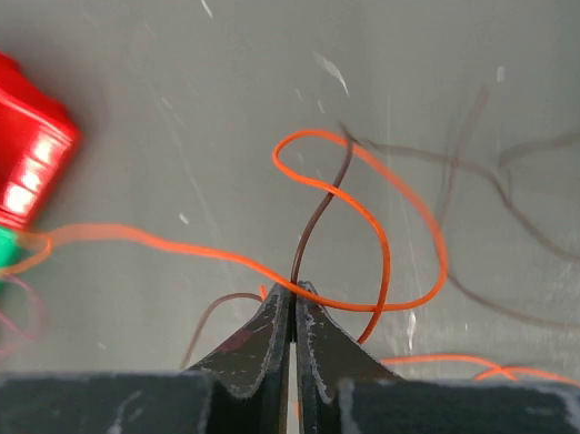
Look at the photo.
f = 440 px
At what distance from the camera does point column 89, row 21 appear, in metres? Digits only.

0.441

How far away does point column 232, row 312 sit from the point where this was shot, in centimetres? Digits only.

37.4

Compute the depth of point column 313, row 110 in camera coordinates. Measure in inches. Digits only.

13.7

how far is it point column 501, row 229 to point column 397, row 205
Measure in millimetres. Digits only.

73

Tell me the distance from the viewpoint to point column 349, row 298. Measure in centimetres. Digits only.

33.4

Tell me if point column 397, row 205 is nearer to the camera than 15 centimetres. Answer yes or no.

no

